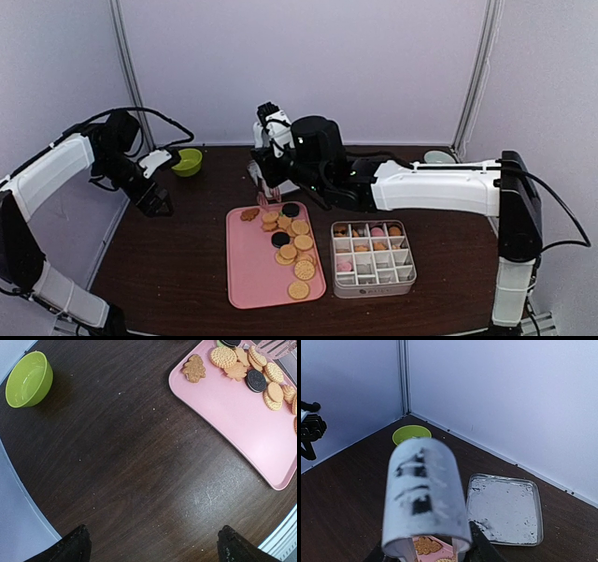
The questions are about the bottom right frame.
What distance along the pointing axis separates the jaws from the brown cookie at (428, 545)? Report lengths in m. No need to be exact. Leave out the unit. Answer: 0.13
